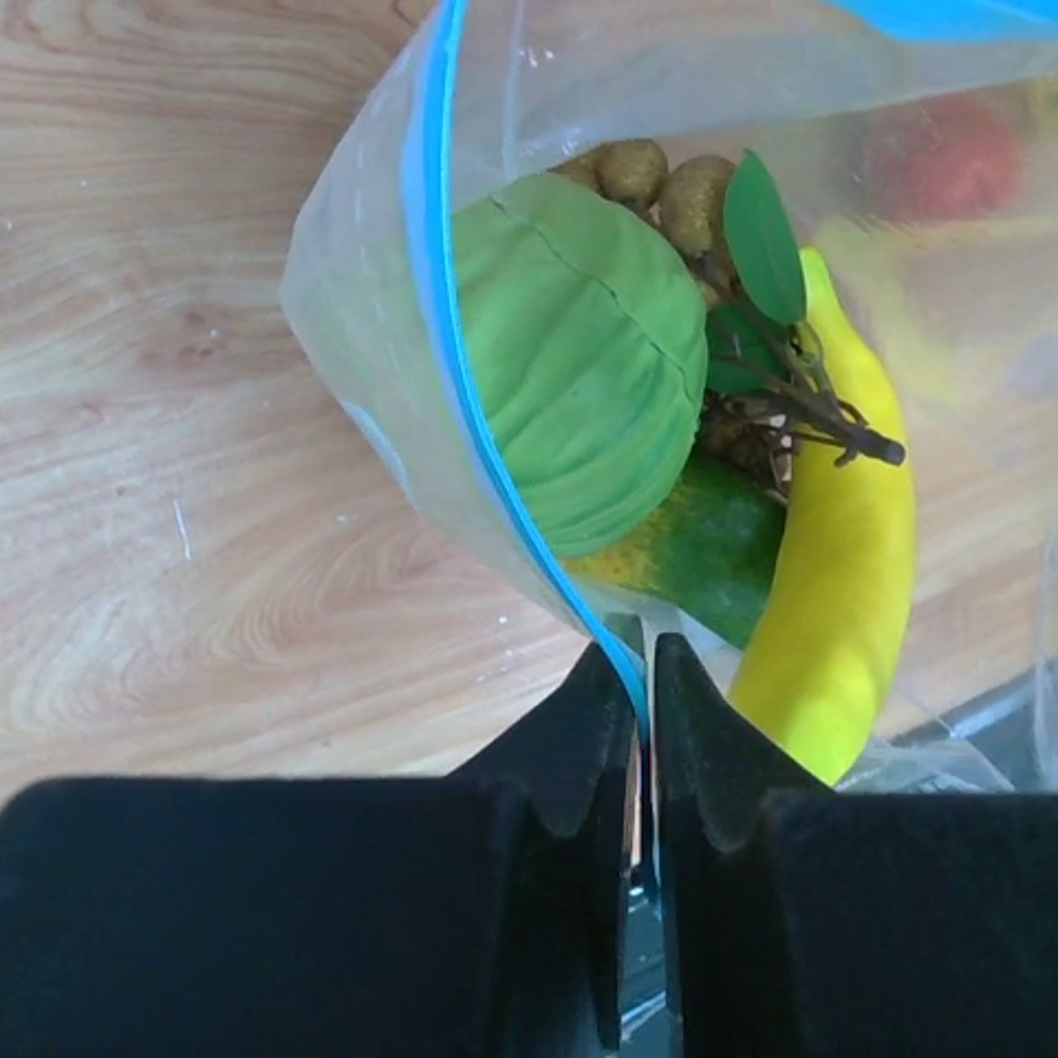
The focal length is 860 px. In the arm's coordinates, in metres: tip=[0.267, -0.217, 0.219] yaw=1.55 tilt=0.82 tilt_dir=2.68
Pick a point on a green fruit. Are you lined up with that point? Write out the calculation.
Green fruit: at (580, 366)
Where the gripper would land if lowered vertically: (429, 509)
Offset right in the picture: about 0.001 m
Offset up in the picture: about 0.049 m
Picture right, in the arm's axes = (cos(yaw), sin(yaw)) = (cos(1.55), sin(1.55)) = (0.021, 1.000)
Picture up, in the arm's axes = (-sin(yaw), cos(yaw)) = (-1.000, 0.021)
Move = offset right * picture right + offset up * picture up = 0.001 * (0.021, 1.000) + 0.049 * (-1.000, 0.021) = (-0.049, 0.002) m
Goal = tip + move = (0.267, -0.217) + (-0.049, 0.002) = (0.218, -0.215) m
Distance to move = sqrt((-0.049)^2 + 0.002^2) = 0.049 m
Lined up (within 0.02 m)? 0.049 >= 0.02, so no
